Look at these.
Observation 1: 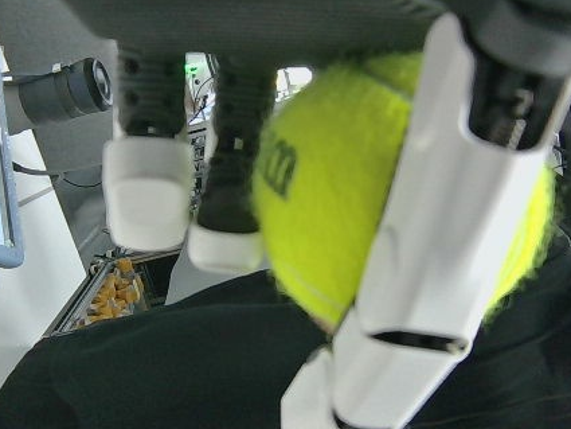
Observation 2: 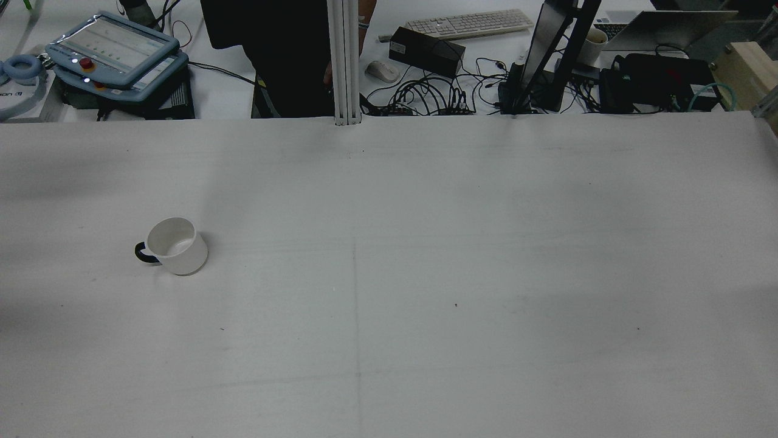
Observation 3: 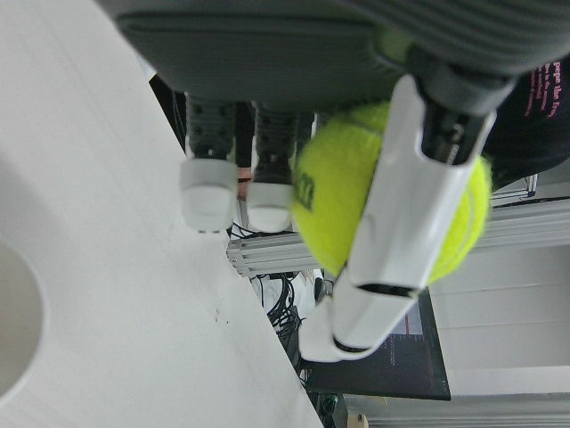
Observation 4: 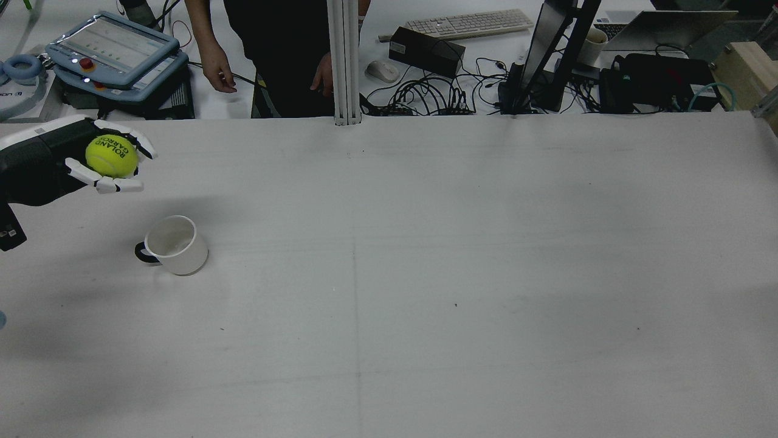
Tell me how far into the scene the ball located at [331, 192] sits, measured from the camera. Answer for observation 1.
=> around 4.0 in
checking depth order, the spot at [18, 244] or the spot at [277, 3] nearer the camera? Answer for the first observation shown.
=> the spot at [277, 3]
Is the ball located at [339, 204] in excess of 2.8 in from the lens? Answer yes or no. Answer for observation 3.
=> yes
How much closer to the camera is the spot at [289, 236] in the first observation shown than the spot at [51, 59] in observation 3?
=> 10.7 in
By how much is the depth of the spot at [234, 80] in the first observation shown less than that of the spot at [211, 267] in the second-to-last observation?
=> 19.0 in
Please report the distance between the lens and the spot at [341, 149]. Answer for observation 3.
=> around 4.0 in
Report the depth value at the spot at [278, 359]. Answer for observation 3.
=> around 34.3 in
